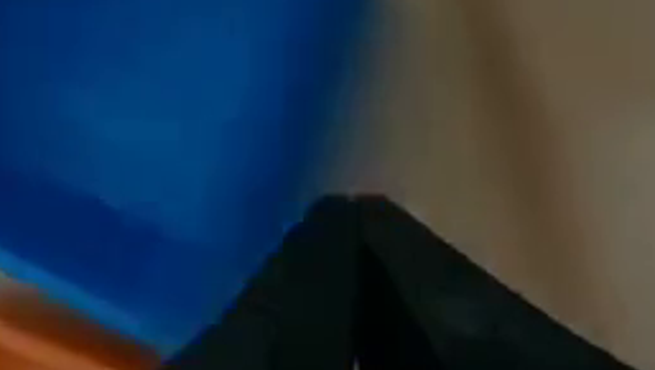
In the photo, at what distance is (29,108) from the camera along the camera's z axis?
0.865 feet

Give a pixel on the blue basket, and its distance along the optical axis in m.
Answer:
(93, 67), 0.256 m

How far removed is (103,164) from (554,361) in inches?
8.08

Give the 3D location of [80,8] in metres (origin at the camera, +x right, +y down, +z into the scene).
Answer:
(-0.080, -0.057, 0.259)

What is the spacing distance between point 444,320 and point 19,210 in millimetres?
192

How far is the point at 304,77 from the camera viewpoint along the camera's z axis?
0.679 ft

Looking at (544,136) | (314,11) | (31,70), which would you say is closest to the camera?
(314,11)

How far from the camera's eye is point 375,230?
9.5 cm

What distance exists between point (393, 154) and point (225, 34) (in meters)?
0.161

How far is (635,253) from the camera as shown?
0.334 meters

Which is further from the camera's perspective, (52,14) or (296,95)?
(52,14)

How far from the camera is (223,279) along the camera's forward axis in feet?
0.637

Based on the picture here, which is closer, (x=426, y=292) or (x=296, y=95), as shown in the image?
(x=426, y=292)

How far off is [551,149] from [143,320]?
217 mm

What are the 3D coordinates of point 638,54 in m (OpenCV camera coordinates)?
(0.127, -0.054, 0.341)

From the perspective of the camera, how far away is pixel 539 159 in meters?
0.354

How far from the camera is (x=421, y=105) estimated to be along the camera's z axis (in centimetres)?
38.1

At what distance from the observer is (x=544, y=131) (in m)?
0.354
